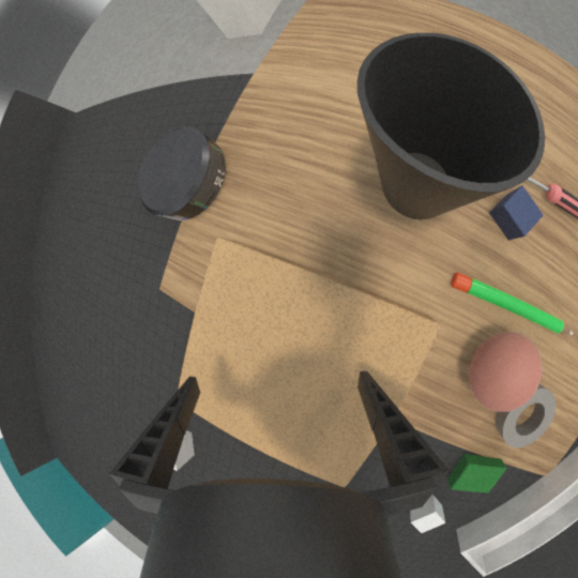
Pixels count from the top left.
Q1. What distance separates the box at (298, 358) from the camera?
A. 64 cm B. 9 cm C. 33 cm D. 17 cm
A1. D

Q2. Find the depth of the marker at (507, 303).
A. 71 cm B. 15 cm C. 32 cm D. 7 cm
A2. B

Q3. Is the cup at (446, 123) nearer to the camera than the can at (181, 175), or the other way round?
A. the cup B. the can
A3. A

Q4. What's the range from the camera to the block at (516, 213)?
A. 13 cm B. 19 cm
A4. A

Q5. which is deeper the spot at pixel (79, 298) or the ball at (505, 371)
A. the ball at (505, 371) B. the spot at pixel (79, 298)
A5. B

